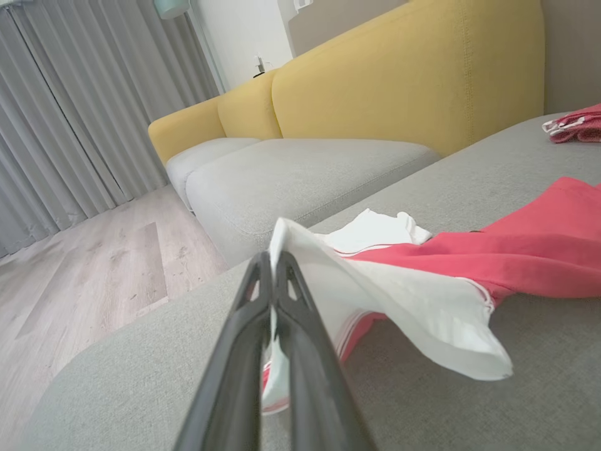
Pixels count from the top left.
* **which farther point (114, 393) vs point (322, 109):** Point (322, 109).
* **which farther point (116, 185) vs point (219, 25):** Point (116, 185).
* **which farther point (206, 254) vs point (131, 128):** Point (131, 128).
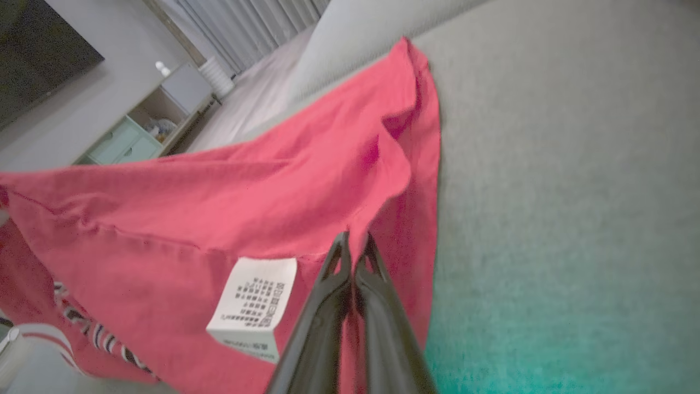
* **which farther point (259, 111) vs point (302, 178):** Point (259, 111).
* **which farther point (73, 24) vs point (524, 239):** Point (73, 24).
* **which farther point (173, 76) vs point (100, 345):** Point (173, 76).
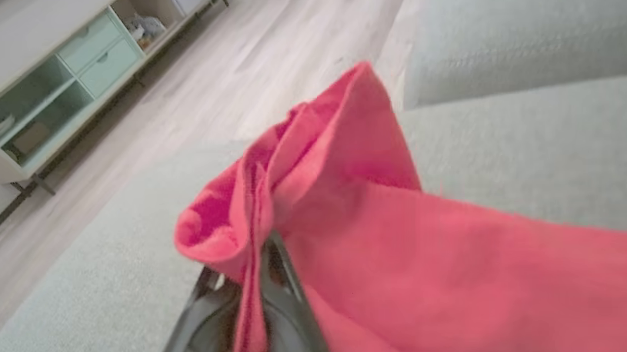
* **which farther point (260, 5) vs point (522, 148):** Point (260, 5).
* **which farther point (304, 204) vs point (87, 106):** Point (87, 106).
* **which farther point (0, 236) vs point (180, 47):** Point (180, 47).
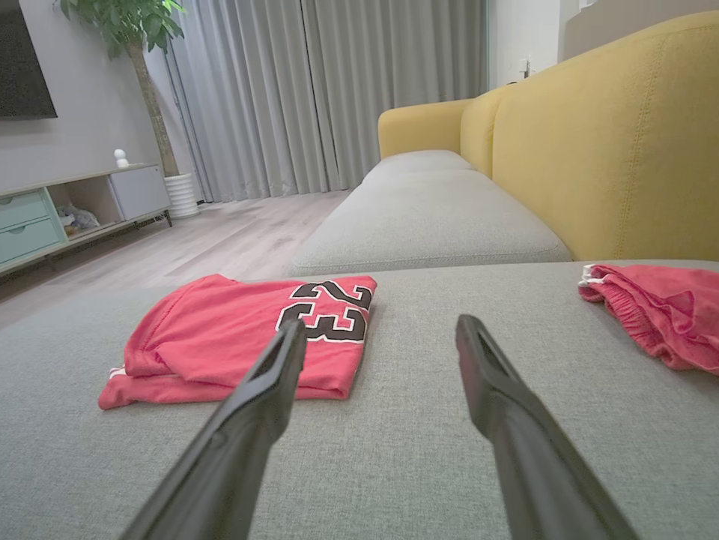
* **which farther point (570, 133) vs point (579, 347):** Point (570, 133).
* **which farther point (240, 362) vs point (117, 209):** Point (117, 209).
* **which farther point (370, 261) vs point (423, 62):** Point (423, 62).
